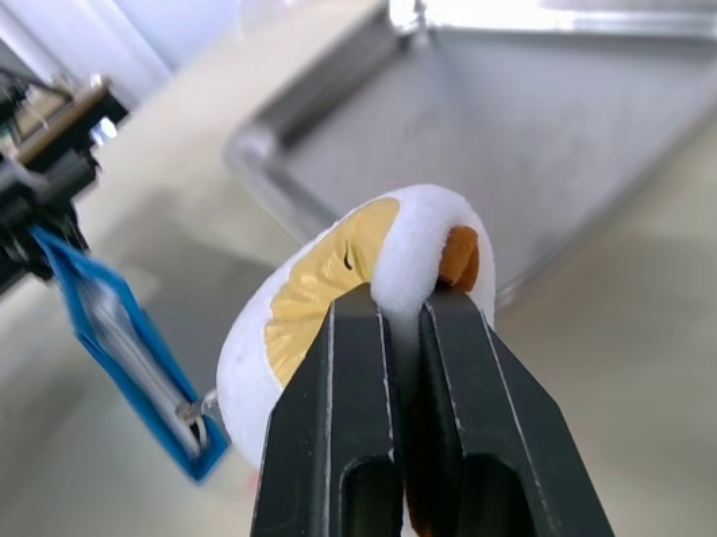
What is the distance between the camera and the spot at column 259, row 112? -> 39.3 cm
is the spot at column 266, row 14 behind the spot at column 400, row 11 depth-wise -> yes
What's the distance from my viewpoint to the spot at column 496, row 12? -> 33.9 cm
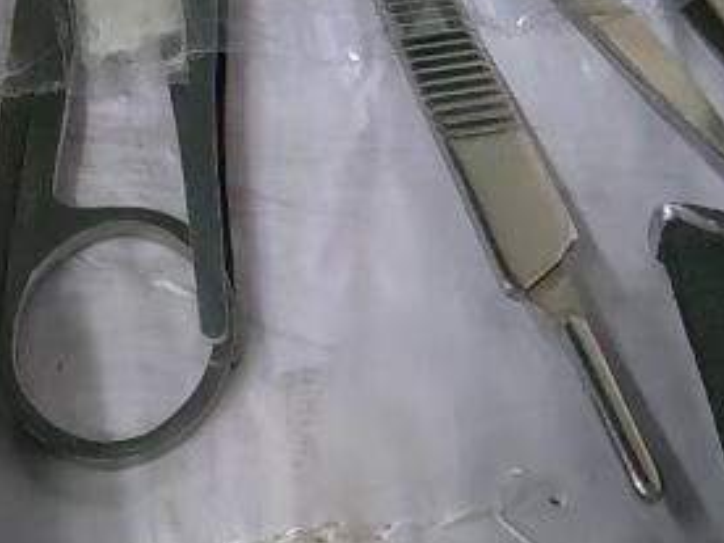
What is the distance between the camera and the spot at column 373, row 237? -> 10.4 cm
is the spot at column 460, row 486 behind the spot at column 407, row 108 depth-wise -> no
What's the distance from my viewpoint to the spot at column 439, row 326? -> 10.0 cm
